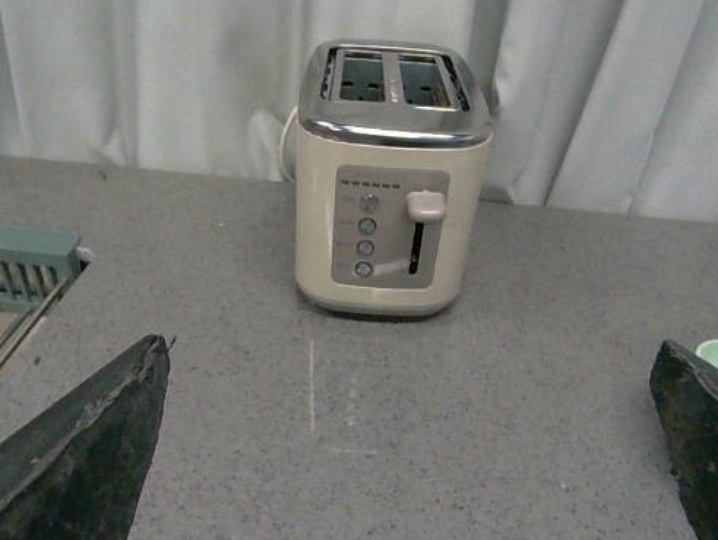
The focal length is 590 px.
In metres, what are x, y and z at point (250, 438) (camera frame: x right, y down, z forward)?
(-0.076, 0.118, 0.412)

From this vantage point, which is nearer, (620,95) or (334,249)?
(334,249)

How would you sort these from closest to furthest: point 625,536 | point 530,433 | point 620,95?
point 625,536 < point 530,433 < point 620,95

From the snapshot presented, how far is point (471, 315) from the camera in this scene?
543mm

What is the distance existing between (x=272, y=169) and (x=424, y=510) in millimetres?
479

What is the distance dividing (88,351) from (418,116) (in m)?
0.324

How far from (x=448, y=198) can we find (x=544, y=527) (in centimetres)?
23.2

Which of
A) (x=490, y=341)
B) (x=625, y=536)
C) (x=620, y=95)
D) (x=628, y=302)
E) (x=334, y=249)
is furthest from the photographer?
(x=620, y=95)

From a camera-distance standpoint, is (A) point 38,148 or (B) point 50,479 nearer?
(B) point 50,479

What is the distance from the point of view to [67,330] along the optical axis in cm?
49.4

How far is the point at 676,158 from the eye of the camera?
0.671 metres

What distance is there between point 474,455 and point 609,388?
141mm

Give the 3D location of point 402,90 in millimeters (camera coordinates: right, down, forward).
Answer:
(37, -150, 483)

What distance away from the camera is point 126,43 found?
2.173 ft

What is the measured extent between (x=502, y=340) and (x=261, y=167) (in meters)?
0.381

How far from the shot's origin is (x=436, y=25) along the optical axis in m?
0.611

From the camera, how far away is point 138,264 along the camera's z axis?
578mm

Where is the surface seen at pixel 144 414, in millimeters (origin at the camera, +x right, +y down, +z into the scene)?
(-33, 22, 89)

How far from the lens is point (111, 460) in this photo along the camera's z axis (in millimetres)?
80

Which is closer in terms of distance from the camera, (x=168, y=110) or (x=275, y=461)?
(x=275, y=461)

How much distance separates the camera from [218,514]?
0.362m

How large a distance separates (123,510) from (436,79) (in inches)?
19.47

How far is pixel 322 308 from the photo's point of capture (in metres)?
0.536
